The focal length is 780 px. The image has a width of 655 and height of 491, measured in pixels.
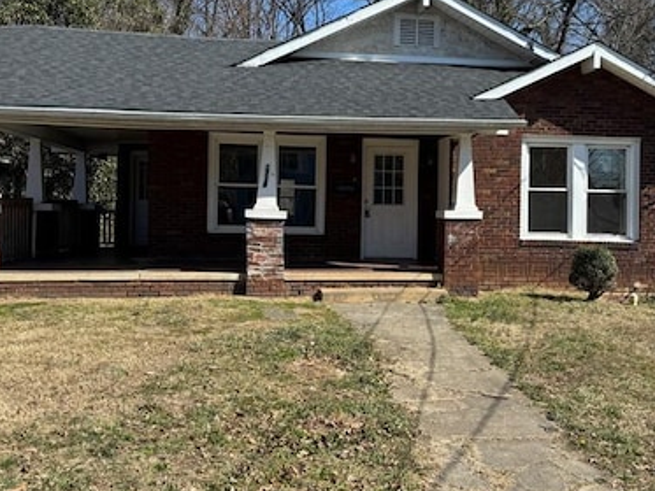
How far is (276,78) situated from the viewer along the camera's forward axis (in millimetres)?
12470

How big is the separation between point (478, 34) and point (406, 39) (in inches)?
51.3

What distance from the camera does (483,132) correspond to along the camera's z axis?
11.3 meters

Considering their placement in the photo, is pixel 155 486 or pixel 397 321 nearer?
pixel 155 486

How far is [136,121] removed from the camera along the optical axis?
11.1m

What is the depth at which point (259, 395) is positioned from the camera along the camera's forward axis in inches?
243

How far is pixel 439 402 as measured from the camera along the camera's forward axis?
6.25 meters

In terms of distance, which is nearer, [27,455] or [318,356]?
[27,455]

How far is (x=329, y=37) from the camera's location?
13.2 metres

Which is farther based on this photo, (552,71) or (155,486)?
(552,71)

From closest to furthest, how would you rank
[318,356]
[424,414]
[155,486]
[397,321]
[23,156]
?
1. [155,486]
2. [424,414]
3. [318,356]
4. [397,321]
5. [23,156]

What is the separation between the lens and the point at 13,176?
24283 millimetres

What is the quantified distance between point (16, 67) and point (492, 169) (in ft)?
24.7

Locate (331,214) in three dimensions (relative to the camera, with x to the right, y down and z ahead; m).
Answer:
(0.07, -0.55, 13.81)

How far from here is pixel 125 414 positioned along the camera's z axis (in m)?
5.67

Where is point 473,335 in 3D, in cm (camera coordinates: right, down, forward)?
(168, 103, 896)

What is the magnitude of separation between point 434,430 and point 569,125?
8.22 m

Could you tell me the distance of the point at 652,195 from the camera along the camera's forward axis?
492 inches

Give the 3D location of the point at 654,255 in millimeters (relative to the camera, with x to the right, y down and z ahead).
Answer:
(5372, 162, 12584)

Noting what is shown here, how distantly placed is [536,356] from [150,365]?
3.79m

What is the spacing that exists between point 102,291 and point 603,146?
319 inches

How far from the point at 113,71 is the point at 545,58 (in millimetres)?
7291

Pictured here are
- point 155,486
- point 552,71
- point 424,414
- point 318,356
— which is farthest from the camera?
point 552,71
